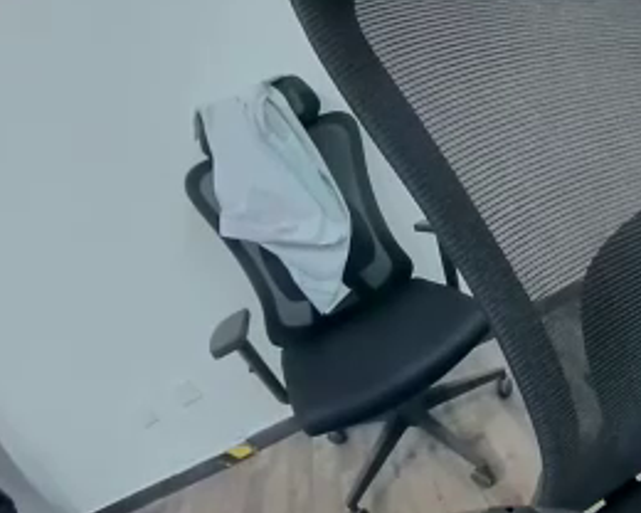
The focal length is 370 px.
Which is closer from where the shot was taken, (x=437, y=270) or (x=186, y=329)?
(x=437, y=270)

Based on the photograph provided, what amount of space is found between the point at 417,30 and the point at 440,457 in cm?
105.3

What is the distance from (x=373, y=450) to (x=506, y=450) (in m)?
0.39

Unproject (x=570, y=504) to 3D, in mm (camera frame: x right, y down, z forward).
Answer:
(189, 209, 216)

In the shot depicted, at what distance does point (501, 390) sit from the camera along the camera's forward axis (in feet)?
3.37

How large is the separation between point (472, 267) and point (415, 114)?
0.352 ft

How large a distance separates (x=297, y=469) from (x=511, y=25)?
54.81 inches

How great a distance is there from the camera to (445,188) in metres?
0.23

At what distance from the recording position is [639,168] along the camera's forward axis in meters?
0.21

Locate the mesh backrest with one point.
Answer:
(602, 181)

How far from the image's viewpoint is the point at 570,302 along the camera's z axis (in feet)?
0.70

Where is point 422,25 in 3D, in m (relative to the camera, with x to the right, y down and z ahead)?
(0.056, -0.162, 0.244)

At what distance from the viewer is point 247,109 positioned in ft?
3.65

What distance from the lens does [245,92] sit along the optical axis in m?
1.14

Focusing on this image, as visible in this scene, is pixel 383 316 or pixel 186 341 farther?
pixel 186 341

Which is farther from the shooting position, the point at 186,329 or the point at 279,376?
the point at 186,329

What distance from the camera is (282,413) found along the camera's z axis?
146.6 cm

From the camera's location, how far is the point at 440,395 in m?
1.08
